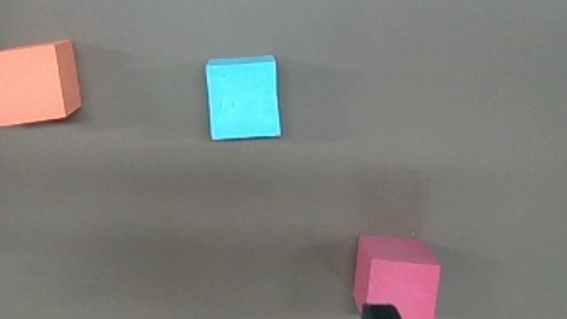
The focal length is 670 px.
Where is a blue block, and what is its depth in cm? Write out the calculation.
Pixel: (243, 102)
Endpoints: (240, 57), (245, 136)
Size in pixels = sqrt((245 - 240)**2 + (136 - 57)**2) = 79 px
Real size ~ 6.5 cm
Distance = focal length * real size / size in pixels = 670 * 6.5 / 79 = 55.1 cm
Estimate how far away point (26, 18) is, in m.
0.610
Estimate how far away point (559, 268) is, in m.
0.614
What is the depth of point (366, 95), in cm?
60.4
